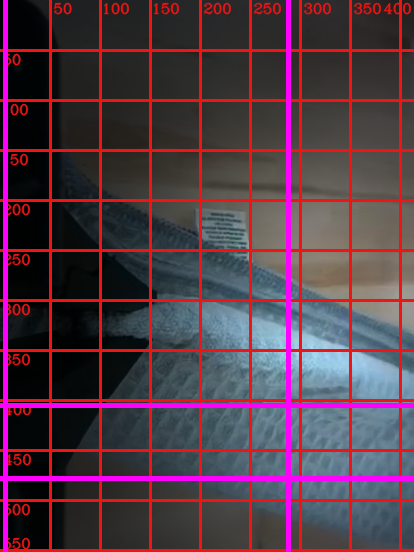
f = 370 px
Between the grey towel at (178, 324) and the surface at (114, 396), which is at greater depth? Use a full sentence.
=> Between the grey towel at (178, 324) and the surface at (114, 396), the greater distance from the camera belongs to the surface at (114, 396).
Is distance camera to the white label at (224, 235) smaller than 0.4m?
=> yes
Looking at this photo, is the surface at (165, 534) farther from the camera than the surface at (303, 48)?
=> no
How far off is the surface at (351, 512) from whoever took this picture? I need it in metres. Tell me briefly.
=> The depth of the surface at (351, 512) is 0.16m.
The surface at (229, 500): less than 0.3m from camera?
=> yes
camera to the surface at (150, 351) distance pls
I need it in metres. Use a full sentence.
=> From where the picture was taken, the surface at (150, 351) is about 0.12m away.
